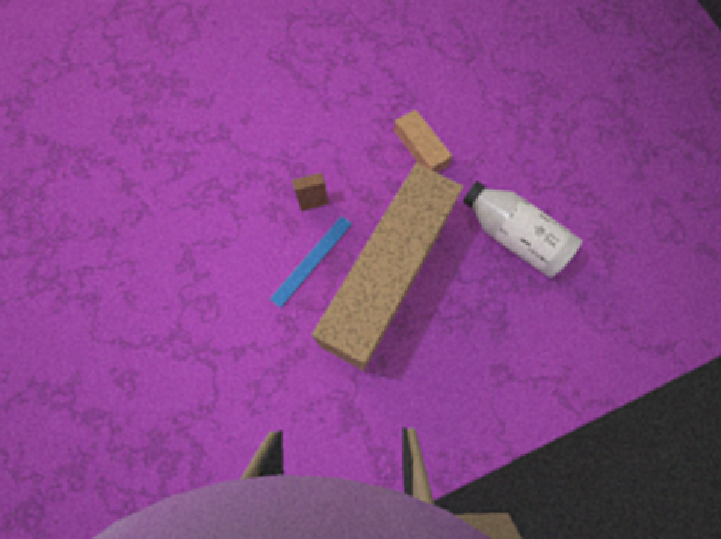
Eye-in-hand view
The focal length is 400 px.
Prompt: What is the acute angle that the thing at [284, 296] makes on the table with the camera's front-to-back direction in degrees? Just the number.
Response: 37

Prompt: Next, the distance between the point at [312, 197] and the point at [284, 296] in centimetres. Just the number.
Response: 11.9

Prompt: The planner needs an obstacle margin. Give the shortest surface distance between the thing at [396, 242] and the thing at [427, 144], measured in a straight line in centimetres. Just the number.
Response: 4.4

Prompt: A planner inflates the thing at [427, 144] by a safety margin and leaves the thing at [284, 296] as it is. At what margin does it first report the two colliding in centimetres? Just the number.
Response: 11.8

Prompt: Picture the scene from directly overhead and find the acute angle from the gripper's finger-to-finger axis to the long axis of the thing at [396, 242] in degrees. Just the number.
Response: 60

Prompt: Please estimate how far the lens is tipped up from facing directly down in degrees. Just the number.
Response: 19

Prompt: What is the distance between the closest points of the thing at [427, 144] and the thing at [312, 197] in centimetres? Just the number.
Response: 12.3

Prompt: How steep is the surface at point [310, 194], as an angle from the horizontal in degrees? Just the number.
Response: 89

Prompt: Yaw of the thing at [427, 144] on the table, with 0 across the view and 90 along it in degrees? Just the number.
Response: 57

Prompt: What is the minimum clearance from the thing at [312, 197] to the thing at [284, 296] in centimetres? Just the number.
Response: 2.3

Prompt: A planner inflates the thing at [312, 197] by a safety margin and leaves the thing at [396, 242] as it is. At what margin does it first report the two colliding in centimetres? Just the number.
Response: 8.1

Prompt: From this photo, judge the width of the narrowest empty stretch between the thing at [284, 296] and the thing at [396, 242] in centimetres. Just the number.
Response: 4.3

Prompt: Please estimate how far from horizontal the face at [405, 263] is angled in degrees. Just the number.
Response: 0

